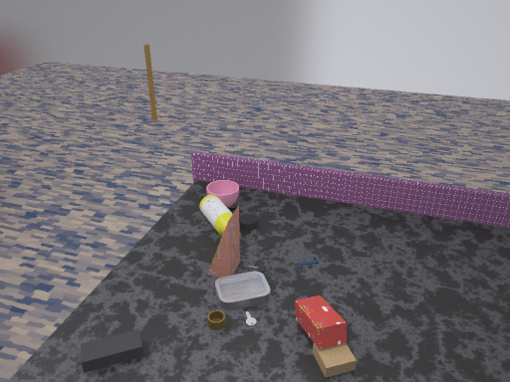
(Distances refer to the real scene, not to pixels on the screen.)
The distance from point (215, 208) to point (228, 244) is 25.0 centimetres.
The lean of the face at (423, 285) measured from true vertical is 90°.
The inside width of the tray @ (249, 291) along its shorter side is 7.5 centimetres.
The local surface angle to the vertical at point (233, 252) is 0°.
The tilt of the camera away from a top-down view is 61°.
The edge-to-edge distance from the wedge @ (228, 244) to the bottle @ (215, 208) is 5.5 centimetres.
